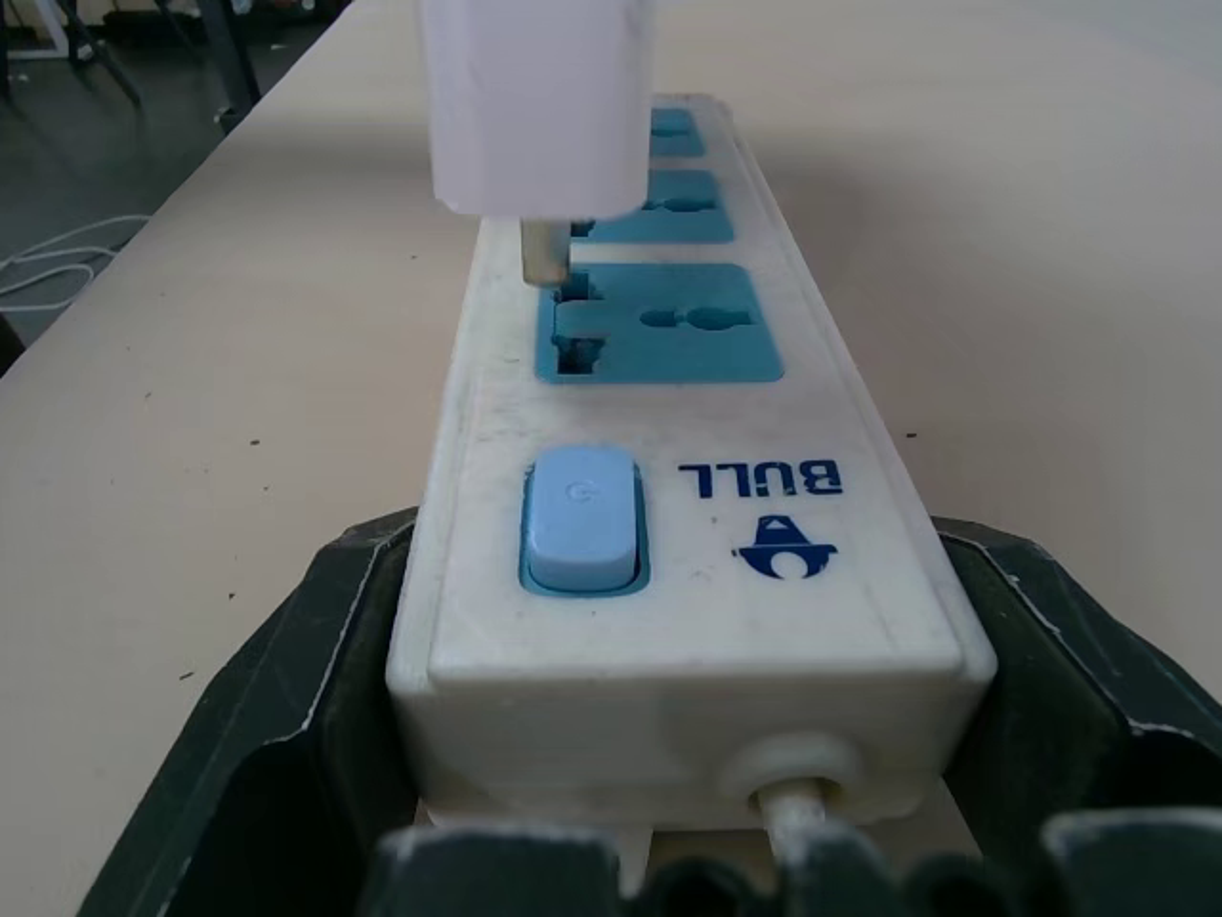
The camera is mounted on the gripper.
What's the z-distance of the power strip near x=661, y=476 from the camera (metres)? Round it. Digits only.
0.08

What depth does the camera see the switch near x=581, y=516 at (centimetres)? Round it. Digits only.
7

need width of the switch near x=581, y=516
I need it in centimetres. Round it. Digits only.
1

